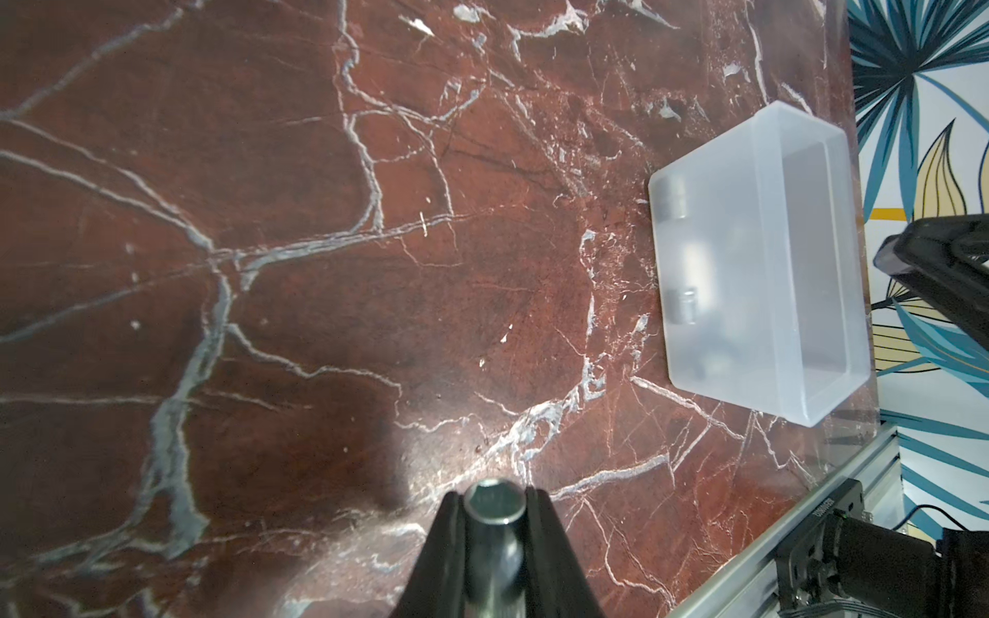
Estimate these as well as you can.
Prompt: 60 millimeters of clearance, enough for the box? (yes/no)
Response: no

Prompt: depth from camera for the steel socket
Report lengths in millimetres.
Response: 84 millimeters

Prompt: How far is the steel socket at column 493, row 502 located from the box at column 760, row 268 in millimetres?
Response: 168 millimeters

